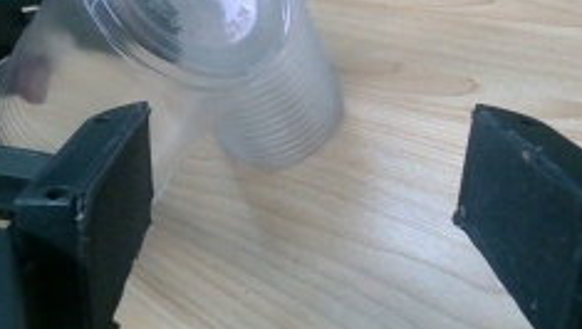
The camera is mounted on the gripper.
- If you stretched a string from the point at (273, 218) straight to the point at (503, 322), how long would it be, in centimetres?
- I get 10.6 cm.
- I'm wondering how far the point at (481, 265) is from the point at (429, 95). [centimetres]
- Roughly 9.5 cm.
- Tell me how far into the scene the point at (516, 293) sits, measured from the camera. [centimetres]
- I'd estimate 9.2 cm.
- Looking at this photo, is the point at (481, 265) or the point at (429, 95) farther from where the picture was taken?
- The farther one is the point at (429, 95).
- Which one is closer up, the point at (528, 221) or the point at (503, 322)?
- That's the point at (528, 221).
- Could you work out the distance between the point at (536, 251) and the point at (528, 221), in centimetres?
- Somewhere around 0.5 cm.
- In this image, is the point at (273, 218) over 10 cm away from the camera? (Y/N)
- Y
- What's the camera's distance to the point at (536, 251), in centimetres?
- Maybe 8.5 cm.
